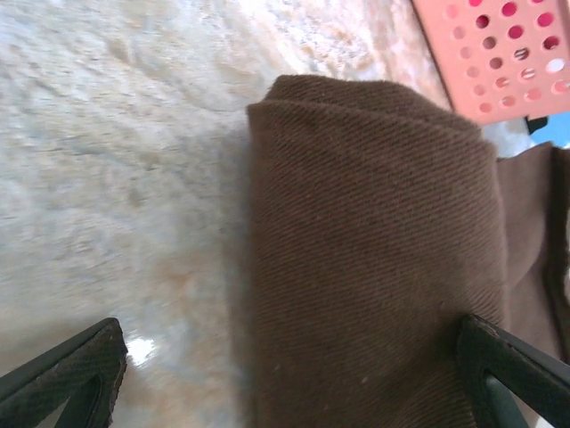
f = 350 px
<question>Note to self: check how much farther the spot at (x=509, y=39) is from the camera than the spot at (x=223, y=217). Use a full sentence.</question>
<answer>The difference in camera distance, the spot at (x=509, y=39) minus the spot at (x=223, y=217), is 9.9 cm.</answer>
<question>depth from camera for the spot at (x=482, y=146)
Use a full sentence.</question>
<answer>From the viewpoint of this photo, the spot at (x=482, y=146) is 8.9 cm away.</answer>
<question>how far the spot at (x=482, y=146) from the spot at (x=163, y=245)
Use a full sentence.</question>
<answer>The actual distance between the spot at (x=482, y=146) and the spot at (x=163, y=245) is close to 9.6 cm.</answer>
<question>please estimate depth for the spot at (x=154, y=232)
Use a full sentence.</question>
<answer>The distance from the camera to the spot at (x=154, y=232) comes out to 10.9 cm.</answer>
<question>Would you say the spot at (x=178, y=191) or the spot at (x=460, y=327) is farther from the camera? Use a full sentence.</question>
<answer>Looking at the spot at (x=178, y=191) and the spot at (x=460, y=327), the one further back is the spot at (x=178, y=191).</answer>
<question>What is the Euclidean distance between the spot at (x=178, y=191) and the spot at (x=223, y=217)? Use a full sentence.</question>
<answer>The real-world distance between the spot at (x=178, y=191) and the spot at (x=223, y=217) is approximately 1.9 cm.</answer>
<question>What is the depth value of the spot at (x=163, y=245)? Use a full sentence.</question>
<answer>The z-distance from the camera to the spot at (x=163, y=245) is 11.1 cm.</answer>
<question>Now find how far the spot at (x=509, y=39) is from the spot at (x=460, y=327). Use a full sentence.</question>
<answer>A straight line from the spot at (x=460, y=327) to the spot at (x=509, y=39) would be 22.0 cm long.</answer>
